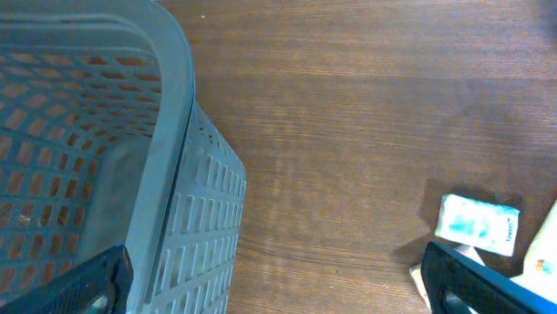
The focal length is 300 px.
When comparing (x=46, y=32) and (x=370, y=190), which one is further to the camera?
(x=370, y=190)

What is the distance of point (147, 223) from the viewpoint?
0.462 feet

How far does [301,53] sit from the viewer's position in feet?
1.520

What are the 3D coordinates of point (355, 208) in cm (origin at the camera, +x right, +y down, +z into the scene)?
(10.2, 6.9, 39.5)

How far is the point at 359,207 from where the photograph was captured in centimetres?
39.4

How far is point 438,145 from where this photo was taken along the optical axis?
391 millimetres

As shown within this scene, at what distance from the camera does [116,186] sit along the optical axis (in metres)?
0.447

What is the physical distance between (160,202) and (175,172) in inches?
0.65

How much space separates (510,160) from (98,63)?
0.466m

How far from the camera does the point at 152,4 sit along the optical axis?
0.557ft

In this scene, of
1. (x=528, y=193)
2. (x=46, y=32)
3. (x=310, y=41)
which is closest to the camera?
(x=46, y=32)

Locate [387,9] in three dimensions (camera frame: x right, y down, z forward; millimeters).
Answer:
(168, -226, 450)

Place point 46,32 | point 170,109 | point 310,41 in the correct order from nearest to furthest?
point 170,109
point 46,32
point 310,41

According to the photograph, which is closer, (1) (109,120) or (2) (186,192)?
(2) (186,192)

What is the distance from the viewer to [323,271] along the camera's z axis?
385 mm

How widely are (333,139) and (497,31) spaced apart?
0.274 m

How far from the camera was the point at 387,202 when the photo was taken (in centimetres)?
38.8

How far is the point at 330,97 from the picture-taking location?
43.7 cm

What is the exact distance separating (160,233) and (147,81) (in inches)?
6.72

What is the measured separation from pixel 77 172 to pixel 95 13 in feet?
0.979

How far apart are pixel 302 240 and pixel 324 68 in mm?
254

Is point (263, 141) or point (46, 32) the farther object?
point (263, 141)

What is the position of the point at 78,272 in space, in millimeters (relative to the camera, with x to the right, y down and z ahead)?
(-49, 29, 73)
